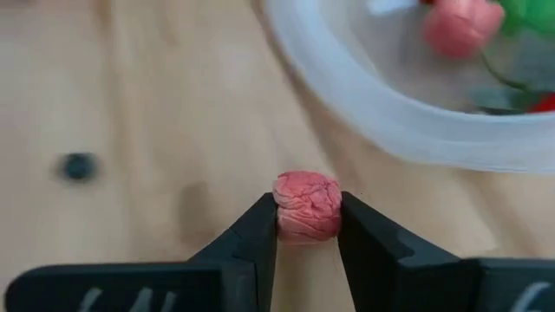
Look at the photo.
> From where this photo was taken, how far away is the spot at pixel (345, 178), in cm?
12.3
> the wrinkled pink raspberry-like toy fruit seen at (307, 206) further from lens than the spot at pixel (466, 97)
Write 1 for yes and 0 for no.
0
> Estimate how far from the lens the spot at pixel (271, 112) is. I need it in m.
0.142
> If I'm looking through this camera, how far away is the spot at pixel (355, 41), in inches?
5.8
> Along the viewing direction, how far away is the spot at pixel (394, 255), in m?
0.061
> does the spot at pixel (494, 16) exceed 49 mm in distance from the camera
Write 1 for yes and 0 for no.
1
